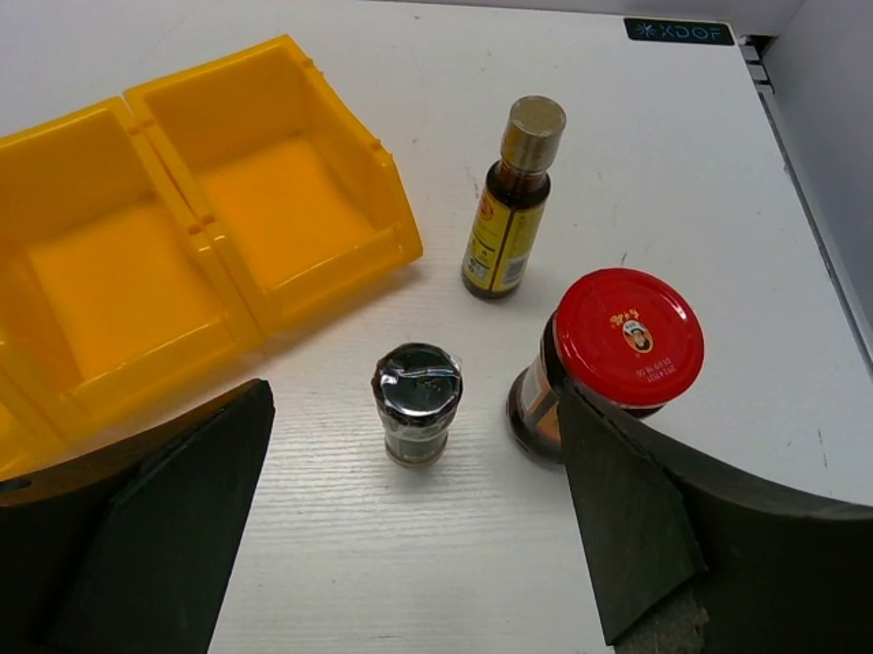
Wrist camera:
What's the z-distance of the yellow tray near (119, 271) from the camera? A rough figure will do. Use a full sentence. Looking through the camera, the yellow tray near (119, 271) is about 37 centimetres away.
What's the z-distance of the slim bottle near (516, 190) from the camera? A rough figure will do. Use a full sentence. Looking through the camera, the slim bottle near (516, 190) is about 29 centimetres away.
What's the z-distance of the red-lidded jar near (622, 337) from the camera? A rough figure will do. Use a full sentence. Looking through the camera, the red-lidded jar near (622, 337) is about 23 centimetres away.
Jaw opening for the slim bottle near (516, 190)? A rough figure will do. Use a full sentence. The slim bottle near (516, 190) is approximately 3 centimetres in width.
